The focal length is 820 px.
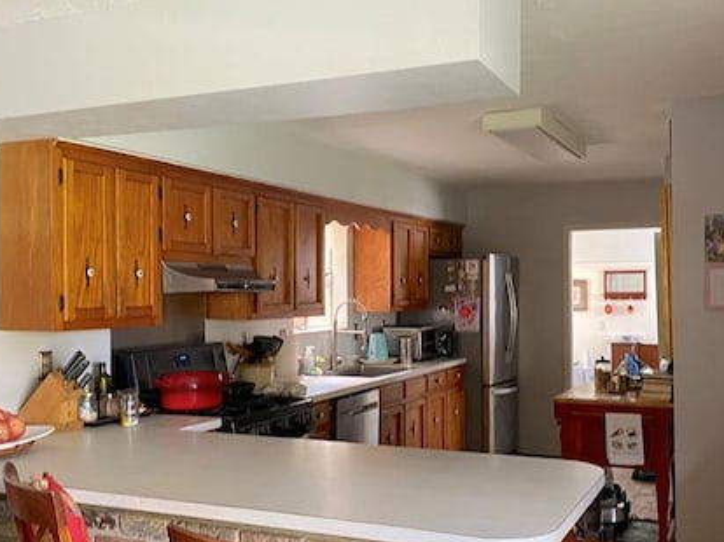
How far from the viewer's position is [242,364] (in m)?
4.54

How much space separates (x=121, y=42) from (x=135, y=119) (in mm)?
276

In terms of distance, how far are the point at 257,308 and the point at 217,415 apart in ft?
2.75

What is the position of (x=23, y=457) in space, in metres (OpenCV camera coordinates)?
(-1.11, 0.61, 2.69)

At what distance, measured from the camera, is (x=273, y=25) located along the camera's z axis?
2262 millimetres

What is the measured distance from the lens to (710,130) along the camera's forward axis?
3877 mm

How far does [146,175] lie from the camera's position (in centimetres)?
358

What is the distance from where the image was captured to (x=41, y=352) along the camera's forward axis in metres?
3.36

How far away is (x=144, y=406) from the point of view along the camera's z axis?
12.3ft

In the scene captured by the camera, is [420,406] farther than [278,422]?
Yes

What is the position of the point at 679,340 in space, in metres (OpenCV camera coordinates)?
(1.52, 0.33, 3.92)

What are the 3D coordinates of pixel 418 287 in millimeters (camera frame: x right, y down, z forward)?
(448, 133, 6473)

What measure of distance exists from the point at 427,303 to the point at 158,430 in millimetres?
3757

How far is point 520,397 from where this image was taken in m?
7.15

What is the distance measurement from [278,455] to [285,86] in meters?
1.15

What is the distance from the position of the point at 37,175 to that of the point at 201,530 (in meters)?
1.63

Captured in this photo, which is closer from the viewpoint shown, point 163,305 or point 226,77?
point 226,77

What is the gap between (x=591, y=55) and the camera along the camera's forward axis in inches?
123

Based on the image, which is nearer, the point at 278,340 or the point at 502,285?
the point at 278,340

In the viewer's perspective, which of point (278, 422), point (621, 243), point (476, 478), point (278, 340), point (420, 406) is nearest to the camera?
point (476, 478)

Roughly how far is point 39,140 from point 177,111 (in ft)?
2.77

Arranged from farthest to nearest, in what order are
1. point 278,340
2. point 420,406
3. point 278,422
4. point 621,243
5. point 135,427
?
point 621,243, point 420,406, point 278,340, point 278,422, point 135,427

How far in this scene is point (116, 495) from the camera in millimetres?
2157
